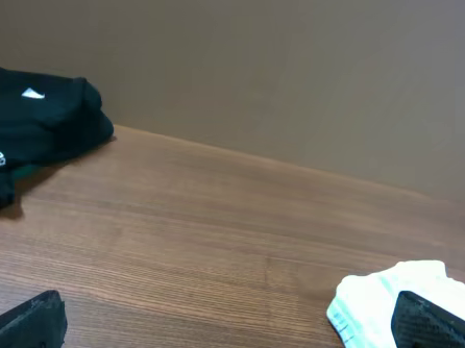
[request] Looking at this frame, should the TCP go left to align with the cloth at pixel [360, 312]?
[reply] no
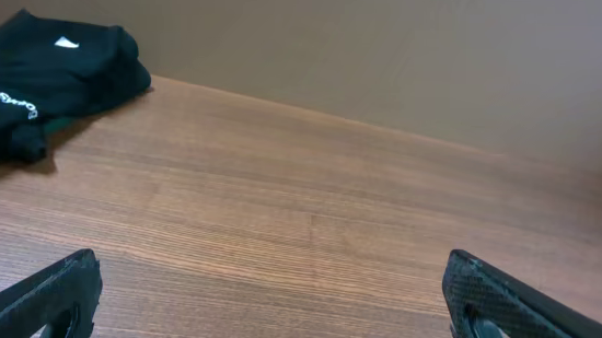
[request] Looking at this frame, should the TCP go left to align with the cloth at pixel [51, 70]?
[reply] yes
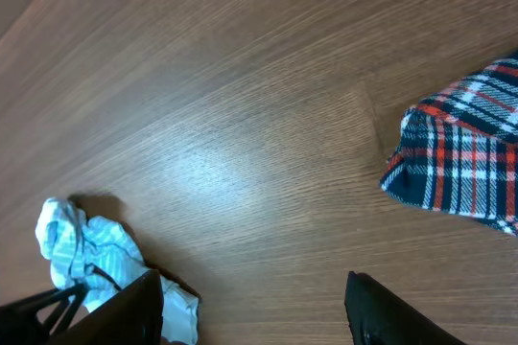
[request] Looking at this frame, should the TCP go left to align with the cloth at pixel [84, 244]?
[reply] yes
